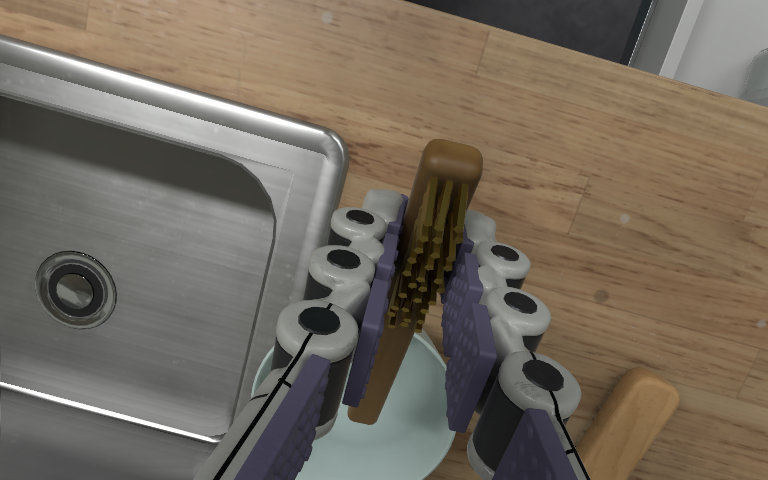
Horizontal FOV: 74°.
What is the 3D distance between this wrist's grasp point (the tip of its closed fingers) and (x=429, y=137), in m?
0.21

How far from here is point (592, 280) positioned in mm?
360

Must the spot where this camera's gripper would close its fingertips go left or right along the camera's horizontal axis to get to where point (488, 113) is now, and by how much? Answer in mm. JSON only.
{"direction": "right", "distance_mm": 58}

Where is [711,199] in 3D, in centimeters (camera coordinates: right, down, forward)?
(22.3, -2.8, 34.4)

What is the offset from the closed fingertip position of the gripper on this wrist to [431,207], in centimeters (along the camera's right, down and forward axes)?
(0.0, -1.3, -2.8)

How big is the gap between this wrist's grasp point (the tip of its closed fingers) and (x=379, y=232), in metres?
0.02

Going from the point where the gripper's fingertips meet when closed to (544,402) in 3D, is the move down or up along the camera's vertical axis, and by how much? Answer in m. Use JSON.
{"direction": "down", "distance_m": 0.023}

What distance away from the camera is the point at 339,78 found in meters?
0.34

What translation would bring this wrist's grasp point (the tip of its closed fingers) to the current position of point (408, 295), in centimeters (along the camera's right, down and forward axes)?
(-0.4, 1.1, 0.0)

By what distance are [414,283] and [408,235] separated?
0.02 m

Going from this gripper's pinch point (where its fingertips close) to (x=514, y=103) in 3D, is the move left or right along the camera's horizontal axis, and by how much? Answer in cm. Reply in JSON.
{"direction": "right", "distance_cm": 7.5}

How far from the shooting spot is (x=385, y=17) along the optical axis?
0.33 meters

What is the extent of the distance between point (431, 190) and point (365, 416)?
0.16 m

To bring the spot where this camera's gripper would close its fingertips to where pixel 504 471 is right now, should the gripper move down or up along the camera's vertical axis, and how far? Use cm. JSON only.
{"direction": "down", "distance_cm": 3.6}

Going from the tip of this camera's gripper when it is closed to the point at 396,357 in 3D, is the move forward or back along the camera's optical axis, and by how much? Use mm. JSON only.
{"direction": "forward", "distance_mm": 51}

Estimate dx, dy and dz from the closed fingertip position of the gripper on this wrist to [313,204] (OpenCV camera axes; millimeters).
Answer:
(-60, -30, 203)

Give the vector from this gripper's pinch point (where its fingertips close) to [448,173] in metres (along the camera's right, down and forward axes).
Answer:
(0.005, -0.022, -0.023)

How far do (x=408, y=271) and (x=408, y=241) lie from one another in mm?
16

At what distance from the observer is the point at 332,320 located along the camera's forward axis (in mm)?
93

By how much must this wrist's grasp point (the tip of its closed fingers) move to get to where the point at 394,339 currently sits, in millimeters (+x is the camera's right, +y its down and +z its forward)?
(-7, 32, 41)
